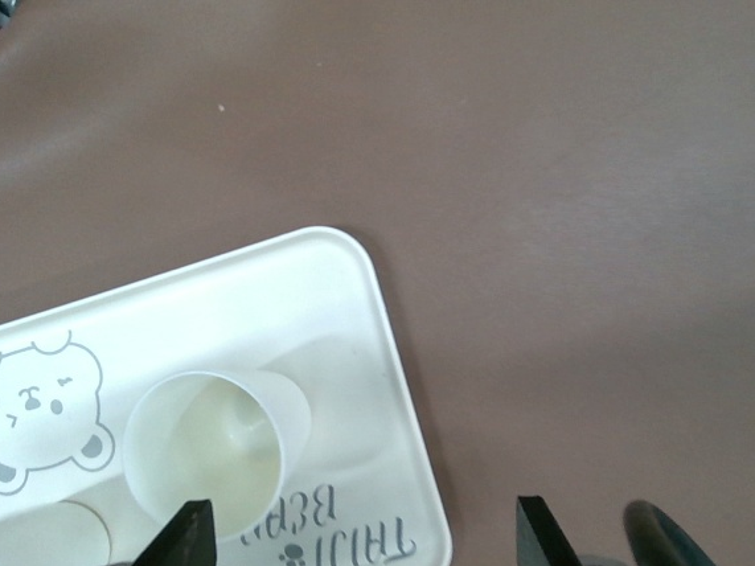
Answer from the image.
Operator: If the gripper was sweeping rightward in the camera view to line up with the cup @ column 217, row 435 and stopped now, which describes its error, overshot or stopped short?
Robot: overshot
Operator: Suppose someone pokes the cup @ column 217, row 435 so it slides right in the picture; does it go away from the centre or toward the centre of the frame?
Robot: toward the centre
